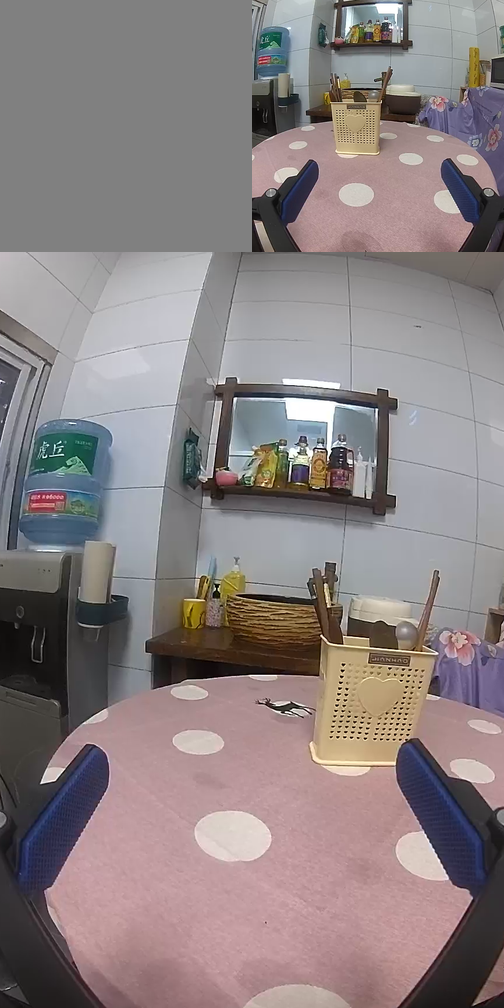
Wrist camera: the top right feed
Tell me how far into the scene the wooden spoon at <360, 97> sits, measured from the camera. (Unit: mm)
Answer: Approximately 436 millimetres.
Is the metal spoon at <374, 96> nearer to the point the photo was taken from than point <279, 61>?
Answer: yes
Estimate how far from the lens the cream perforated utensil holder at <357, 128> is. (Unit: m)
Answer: It's about 0.421 metres away.
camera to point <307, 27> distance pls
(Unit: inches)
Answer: It's roughly 36.5 inches from the lens.
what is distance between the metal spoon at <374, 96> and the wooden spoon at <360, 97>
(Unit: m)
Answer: About 0.042 metres, straight-line.
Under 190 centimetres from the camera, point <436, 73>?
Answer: yes
